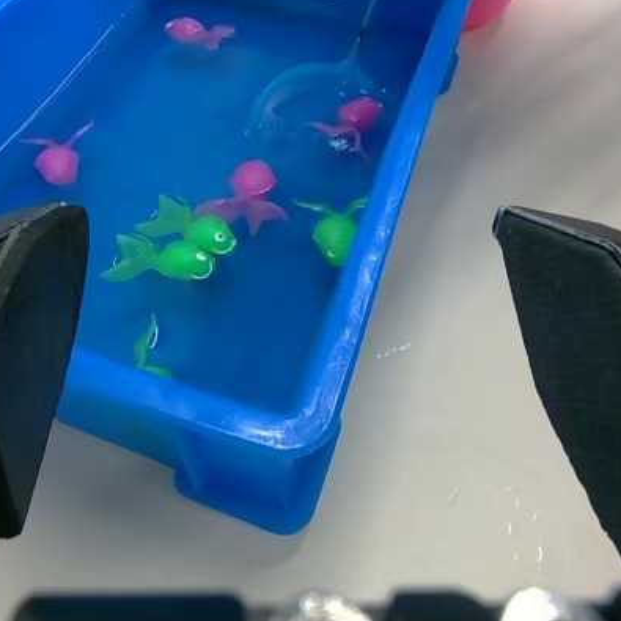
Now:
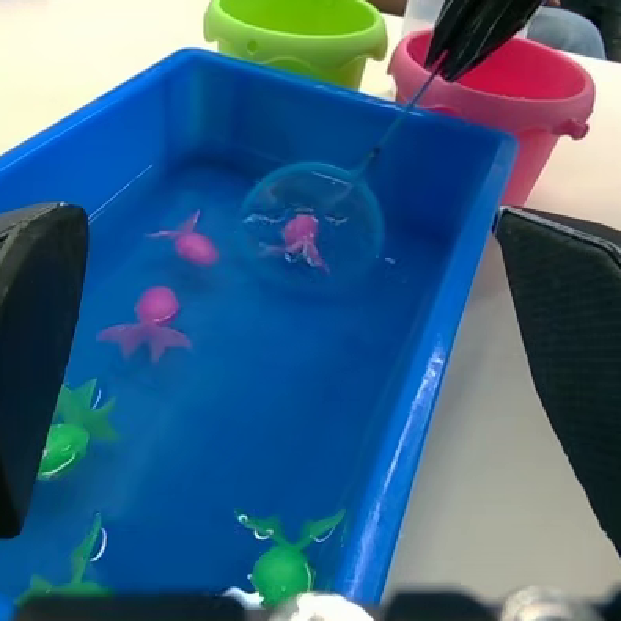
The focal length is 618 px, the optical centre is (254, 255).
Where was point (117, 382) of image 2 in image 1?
[133, 208]
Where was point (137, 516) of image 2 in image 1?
[168, 313]
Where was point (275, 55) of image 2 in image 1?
out of view
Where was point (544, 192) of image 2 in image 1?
out of view
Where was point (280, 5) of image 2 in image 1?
out of view
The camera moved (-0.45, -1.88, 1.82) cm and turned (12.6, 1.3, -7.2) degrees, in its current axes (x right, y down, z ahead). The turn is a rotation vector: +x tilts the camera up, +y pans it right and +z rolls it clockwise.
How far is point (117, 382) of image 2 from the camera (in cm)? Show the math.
Same point in image 1: (133, 208)
Lens distortion: small
With the camera's turn undone = (133, 208) rotated by (-12.6, -1.3, 7.2) degrees = (116, 328)
Parallax in y = 328 - 382 = -54 px
Pixels from centre = 328 - 255 = 73 px
Depth = (focal length * move down - pixels from centre * move ahead) / parallax = (618 * (-1.88) - 73 * 1.82) / (-54) = (-1161.84 - 132.86) / (-54) = -1294.7 / (-54) = 24.0 cm
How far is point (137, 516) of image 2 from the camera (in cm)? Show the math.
Same point in image 1: (168, 313)
Lens distortion: small
With the camera's turn undone = (168, 313) rotated by (-12.6, -1.3, 7.2) degrees = (134, 442)
Parallax in y = 442 - 516 = -74 px
Pixels from centre = 442 - 255 = 187 px
Depth = (focal length * move down - pixels from centre * move ahead) / parallax = (618 * (-1.88) - 187 * 1.82) / (-74) = (-1161.84 - 340.34) / (-74) = -1502.18 / (-74) = 20.3 cm
